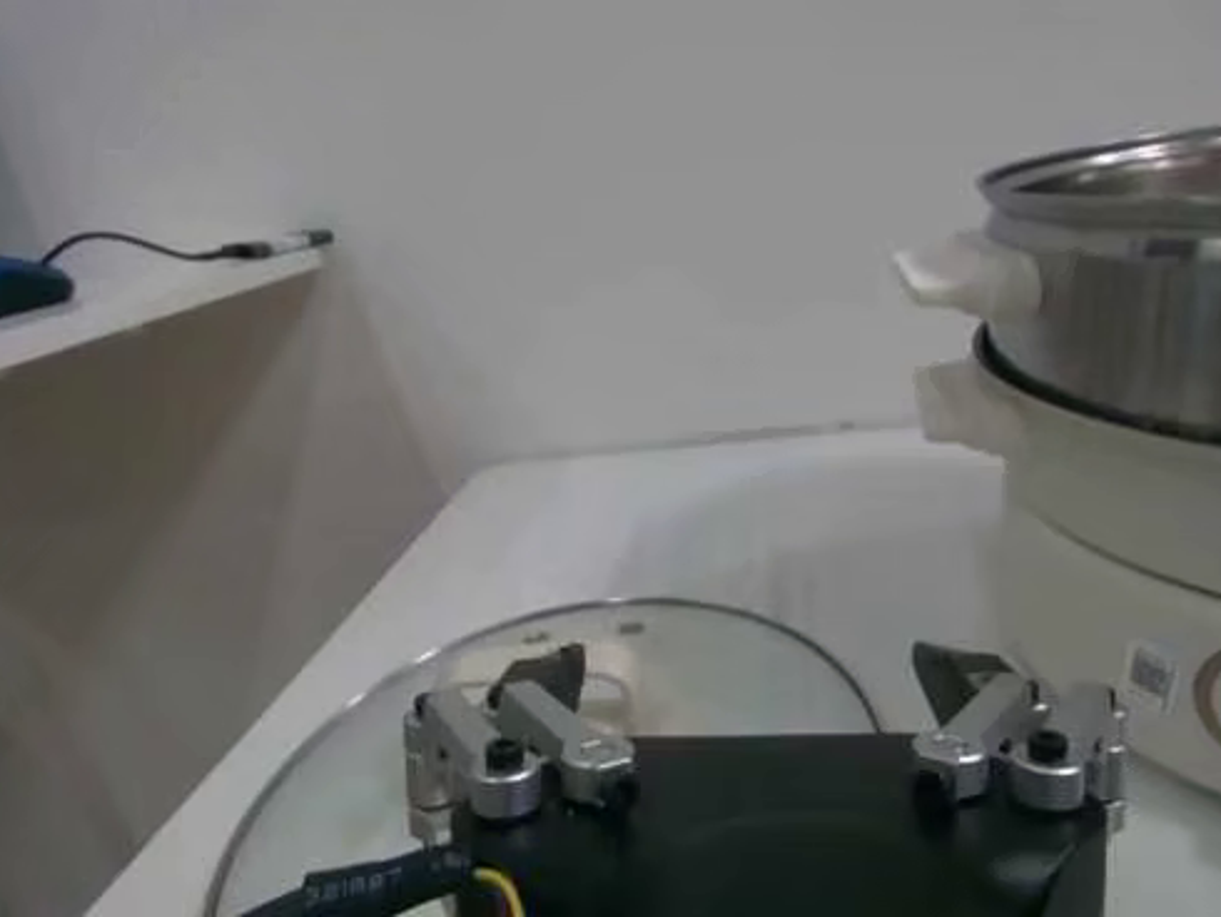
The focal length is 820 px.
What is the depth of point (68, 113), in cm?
67.0
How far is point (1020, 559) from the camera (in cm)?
36.2
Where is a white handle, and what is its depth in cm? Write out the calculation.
Position in the image: (968, 275)
Edge pixels: (900, 275), (1037, 275)
Apparent size = 1037 - 900 = 137 px
Actual size ≈ 5.1 cm
Depth = focal length × actual size / apparent size = 820 × 5.1 / 137 = 30.5 cm
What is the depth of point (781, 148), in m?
0.623
